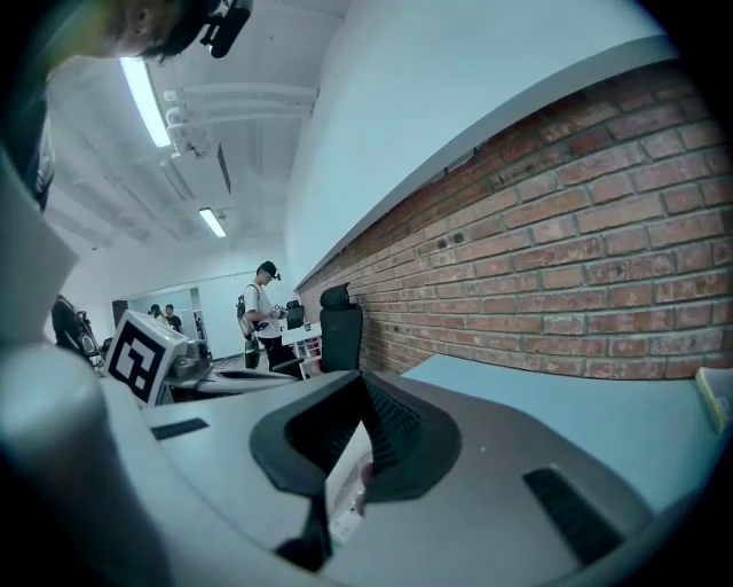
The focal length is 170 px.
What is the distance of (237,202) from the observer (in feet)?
8.621

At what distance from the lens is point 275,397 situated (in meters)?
0.066

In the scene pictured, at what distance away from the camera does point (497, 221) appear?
412 mm

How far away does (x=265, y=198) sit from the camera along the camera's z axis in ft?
9.265

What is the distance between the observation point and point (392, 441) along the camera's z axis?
67 millimetres

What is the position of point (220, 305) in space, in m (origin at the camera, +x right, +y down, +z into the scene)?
(-3.600, 0.403, 3.544)

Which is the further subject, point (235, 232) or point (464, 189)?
point (235, 232)

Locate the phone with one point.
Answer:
(345, 482)

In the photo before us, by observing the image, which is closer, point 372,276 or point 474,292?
point 474,292

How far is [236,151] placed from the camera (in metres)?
1.615

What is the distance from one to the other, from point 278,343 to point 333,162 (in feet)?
5.690

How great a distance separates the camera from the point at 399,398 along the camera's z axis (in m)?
0.071

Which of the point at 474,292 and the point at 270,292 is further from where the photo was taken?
the point at 270,292

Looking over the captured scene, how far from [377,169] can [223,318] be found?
4748 mm

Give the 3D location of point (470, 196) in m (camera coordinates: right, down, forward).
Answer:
(0.333, -0.296, 0.464)

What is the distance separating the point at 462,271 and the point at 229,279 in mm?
4923

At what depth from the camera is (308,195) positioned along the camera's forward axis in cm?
155.2
